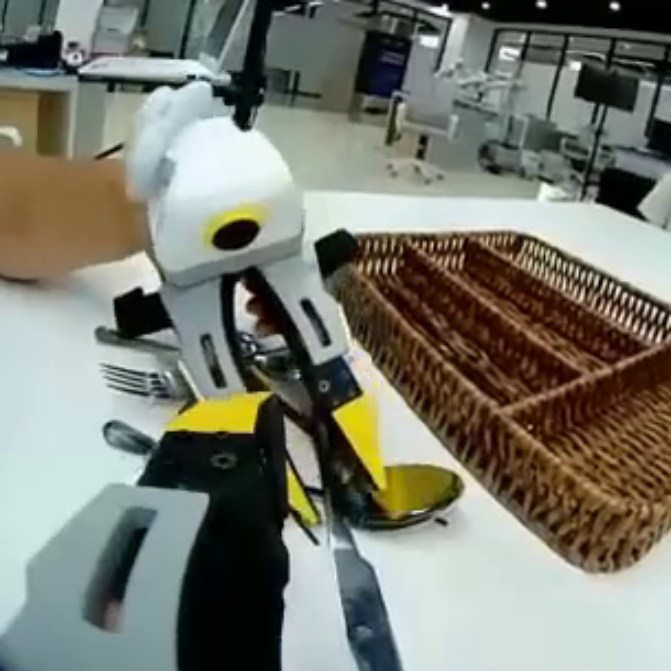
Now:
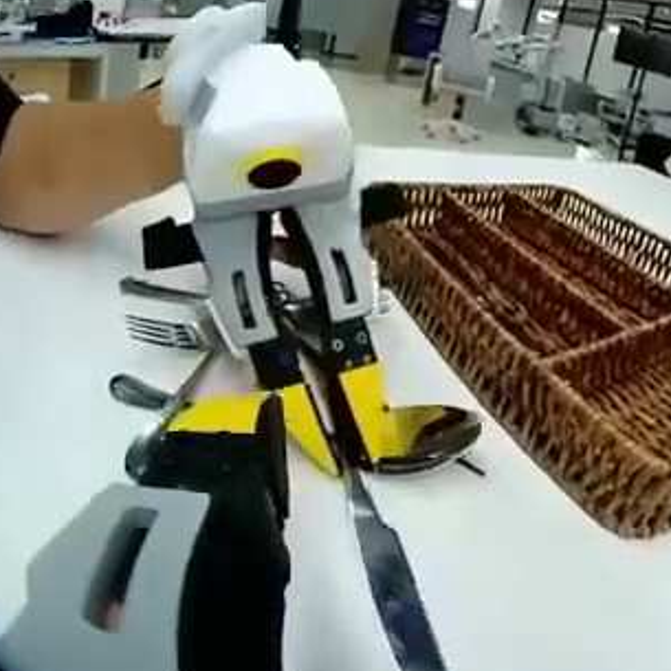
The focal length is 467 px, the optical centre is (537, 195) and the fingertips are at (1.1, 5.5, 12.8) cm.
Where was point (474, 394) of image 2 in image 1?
[439, 440]
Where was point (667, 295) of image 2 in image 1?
[626, 339]
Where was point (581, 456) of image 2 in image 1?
[545, 497]
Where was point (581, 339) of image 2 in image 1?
[542, 385]
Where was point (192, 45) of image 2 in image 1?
[150, 122]
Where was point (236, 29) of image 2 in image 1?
[187, 108]
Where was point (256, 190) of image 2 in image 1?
[219, 253]
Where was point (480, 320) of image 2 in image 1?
[442, 370]
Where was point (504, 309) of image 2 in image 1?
[467, 356]
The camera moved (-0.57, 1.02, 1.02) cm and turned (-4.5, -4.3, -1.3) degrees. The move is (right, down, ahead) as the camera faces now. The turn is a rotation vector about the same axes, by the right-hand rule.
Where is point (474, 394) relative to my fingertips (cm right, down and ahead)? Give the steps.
Match in image 1: (439, 440)
Lens distortion: too large to triangulate
Depth by eye ≈ 25.5 cm
Right of the camera ≈ -3.7 cm
Down from the camera ≈ 11.7 cm
From the fingertips = (right, down, depth) − fingertips = (-3.7, 11.7, 25.5) − (1.1, 5.5, 12.8) = (-4.8, 6.2, 12.7) cm
Is that point where the fingertips would close? no
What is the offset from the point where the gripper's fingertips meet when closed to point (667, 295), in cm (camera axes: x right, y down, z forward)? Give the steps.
Match in image 1: (626, 339)
Lens distortion: small
With the camera's turn undone = (626, 339) rotated by (4.5, 4.3, 1.3) degrees = (658, 304)
Shift in x = 658 − 667 = -9 px, too small to triangulate
Depth by eye ≈ 35.0 cm
Right of the camera ≈ 10.2 cm
Down from the camera ≈ 7.9 cm
From the fingertips = (right, down, depth) − fingertips = (10.2, 7.9, 35.0) − (1.1, 5.5, 12.8) = (9.1, 2.4, 22.2) cm
Is that point where the fingertips would close? no
